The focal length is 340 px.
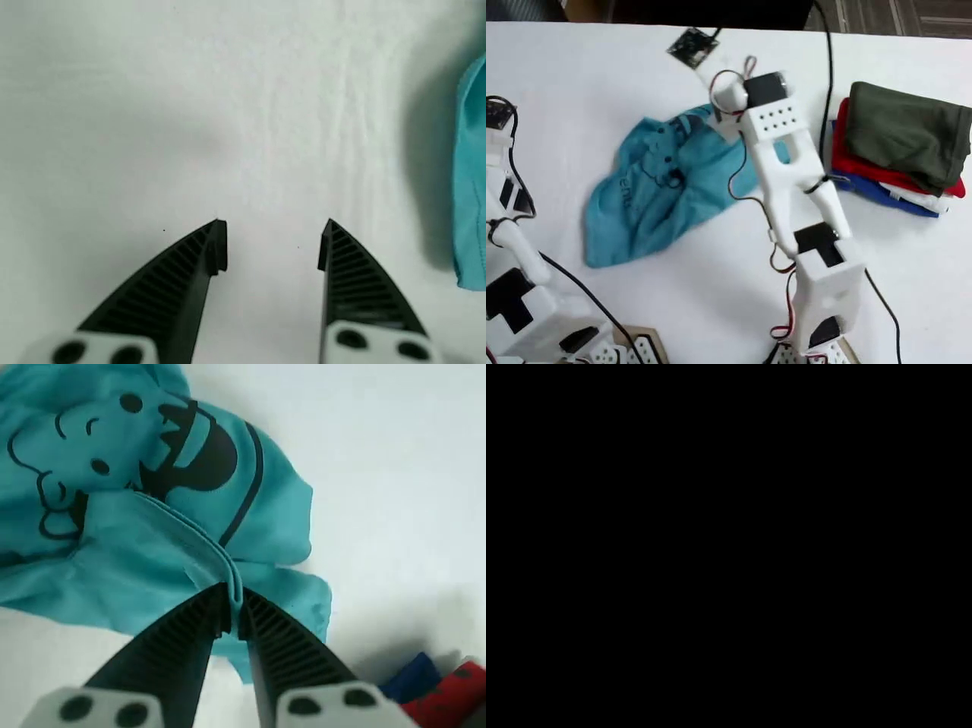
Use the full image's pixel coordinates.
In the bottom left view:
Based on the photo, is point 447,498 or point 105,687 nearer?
point 105,687

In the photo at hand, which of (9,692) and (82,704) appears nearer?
(82,704)

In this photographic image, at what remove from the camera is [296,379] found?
236mm

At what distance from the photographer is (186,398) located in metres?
0.202

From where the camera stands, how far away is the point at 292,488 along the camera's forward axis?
21.5 cm

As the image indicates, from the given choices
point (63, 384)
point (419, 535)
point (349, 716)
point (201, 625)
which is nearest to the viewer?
point (349, 716)

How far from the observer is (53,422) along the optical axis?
0.193 m

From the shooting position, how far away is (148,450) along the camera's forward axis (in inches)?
8.04

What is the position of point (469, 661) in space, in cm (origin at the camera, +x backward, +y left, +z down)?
(-23.9, -15.3, 8.1)

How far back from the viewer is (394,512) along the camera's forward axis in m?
0.258

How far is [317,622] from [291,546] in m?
0.056

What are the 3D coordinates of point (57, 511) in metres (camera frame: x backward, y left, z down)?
(-0.200, 0.112, -0.020)

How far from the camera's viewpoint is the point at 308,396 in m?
0.239

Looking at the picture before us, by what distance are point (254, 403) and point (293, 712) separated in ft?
0.679

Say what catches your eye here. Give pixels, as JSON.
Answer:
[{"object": "teal shirt", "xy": [113, 546]}]

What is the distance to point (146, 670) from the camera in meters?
0.086

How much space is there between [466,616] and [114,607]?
0.266 metres

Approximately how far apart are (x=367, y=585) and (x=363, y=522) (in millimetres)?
47
